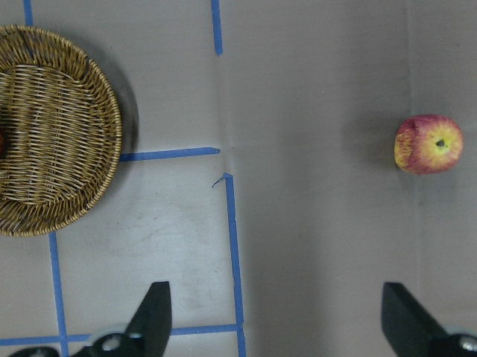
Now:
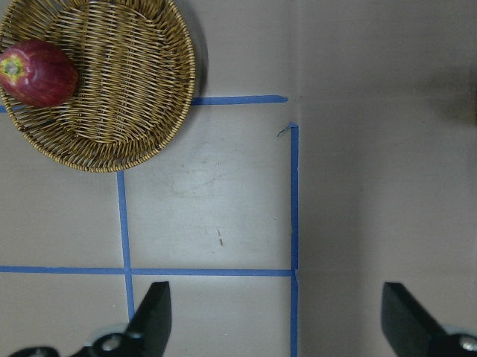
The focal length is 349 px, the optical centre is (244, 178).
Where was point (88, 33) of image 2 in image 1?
[15, 96]
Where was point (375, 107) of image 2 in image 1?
[305, 154]
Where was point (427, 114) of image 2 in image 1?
[356, 158]
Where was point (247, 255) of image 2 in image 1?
[190, 312]
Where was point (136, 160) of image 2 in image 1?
[64, 220]
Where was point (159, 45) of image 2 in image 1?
[88, 104]
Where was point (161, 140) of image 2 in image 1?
[90, 198]
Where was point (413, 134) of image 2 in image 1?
[344, 178]
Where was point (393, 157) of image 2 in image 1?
[328, 201]
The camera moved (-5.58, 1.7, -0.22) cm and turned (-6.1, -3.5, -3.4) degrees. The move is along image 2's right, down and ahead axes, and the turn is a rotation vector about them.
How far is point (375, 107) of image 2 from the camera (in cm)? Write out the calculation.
In image 1: (305, 154)
Lens distortion: small
Corrected for the turn = (305, 154) rotated by (6.1, 3.5, 3.4) degrees = (331, 120)
Parallax in x = 331 - 375 = -44 px
Pixels from centre = 331 - 244 = 87 px
Depth = (focal length * move right - pixels from centre * move ahead) / parallax = (349 * (-5.58) - 87 * (-0.22)) / (-44) = (-1947.42 - (-19.14)) / (-44) = -1928.28 / (-44) = 43.8 cm
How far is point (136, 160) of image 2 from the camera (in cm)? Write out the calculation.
In image 1: (64, 220)
Lens distortion: small
Corrected for the turn = (64, 220) rotated by (6.1, 3.5, 3.4) degrees = (90, 172)
Parallax in x = 90 - 136 = -46 px
Pixels from centre = 90 - 244 = -154 px
Depth = (focal length * move right - pixels from centre * move ahead) / parallax = (349 * (-5.58) - (-154) * (-0.22)) / (-46) = (-1947.42 - 33.88) / (-46) = -1981.3 / (-46) = 43.1 cm
